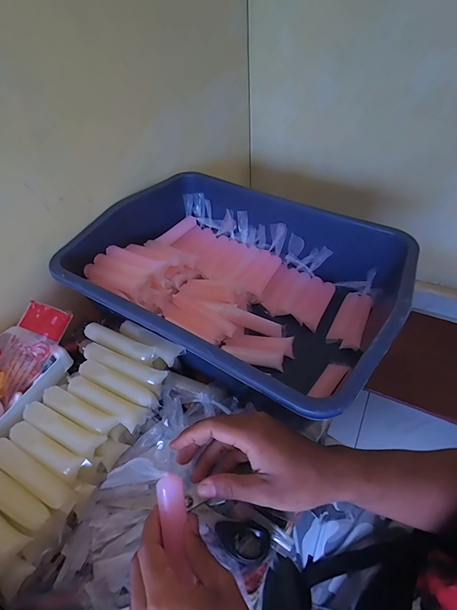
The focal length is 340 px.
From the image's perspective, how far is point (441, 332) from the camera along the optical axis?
40.55 inches

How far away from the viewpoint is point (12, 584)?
0.317 meters

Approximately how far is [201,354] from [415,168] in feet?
2.143

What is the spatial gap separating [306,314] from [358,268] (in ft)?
0.406

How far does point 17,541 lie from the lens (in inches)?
12.98

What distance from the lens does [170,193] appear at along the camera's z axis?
0.694 metres

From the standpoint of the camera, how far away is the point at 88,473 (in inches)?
15.47

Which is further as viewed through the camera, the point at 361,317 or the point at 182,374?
the point at 361,317

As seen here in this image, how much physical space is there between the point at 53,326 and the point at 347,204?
0.877 meters

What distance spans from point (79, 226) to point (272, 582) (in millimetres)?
648

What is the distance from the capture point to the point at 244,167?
1062mm

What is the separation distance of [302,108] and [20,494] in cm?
87.2

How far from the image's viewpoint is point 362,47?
477mm

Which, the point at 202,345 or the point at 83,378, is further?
the point at 83,378

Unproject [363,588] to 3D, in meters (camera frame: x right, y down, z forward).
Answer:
(0.162, 0.339, 0.402)

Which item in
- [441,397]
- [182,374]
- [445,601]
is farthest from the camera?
[441,397]

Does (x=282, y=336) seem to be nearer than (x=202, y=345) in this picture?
No

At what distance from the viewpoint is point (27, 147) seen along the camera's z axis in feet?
1.492

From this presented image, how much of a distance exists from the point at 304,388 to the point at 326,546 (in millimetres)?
221

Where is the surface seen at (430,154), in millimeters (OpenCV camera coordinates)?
(399, -297, 663)

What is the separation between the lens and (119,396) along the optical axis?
428 mm

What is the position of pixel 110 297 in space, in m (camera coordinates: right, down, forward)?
(-0.162, -0.011, 0.462)

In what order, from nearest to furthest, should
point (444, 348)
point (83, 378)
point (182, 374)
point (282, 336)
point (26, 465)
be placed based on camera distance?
point (26, 465) → point (83, 378) → point (182, 374) → point (282, 336) → point (444, 348)
